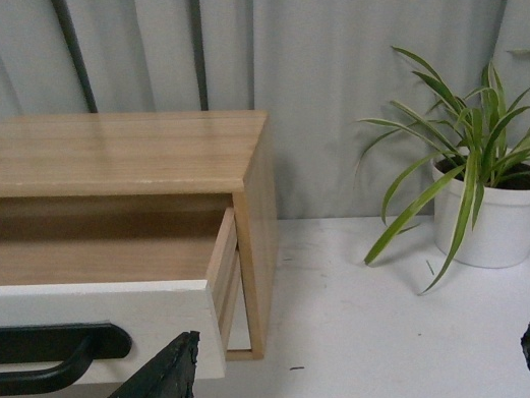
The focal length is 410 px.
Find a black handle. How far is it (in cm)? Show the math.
Position in the image: (98, 341)
Opposite edges: (56, 326), (59, 389)
Span in the image = √((59 - 56)² + (389 - 326)²) = 63 px
Real span ≈ 3.7 cm
Depth = focal length × real span / span in the image = 410 × 3.7 / 63 = 24.1 cm
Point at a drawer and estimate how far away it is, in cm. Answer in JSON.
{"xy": [146, 265], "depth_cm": 37.1}
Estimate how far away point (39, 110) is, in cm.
58.3
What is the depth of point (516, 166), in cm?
57.6
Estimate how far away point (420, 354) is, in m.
0.44
